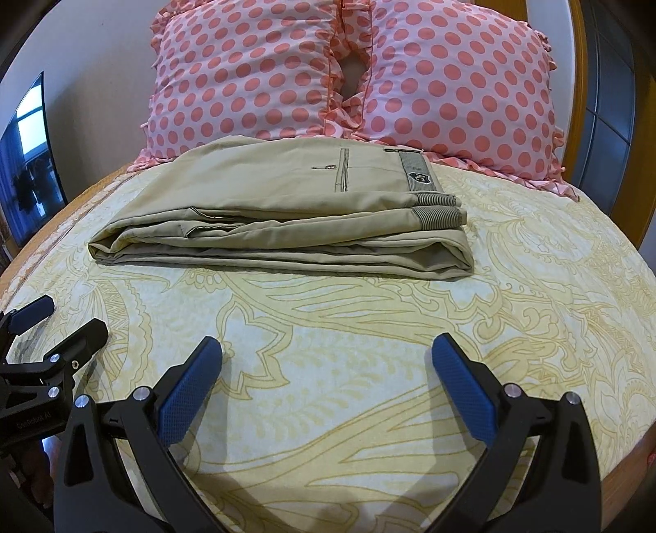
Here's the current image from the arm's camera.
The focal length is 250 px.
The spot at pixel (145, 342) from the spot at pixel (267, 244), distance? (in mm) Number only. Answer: 96
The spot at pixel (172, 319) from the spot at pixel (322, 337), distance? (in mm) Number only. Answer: 88
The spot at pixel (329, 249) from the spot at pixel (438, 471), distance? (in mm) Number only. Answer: 134
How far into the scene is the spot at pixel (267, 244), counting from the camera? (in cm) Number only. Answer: 15.3
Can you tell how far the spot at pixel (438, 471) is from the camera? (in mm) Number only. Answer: 67
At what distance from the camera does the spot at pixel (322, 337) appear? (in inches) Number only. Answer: 4.7
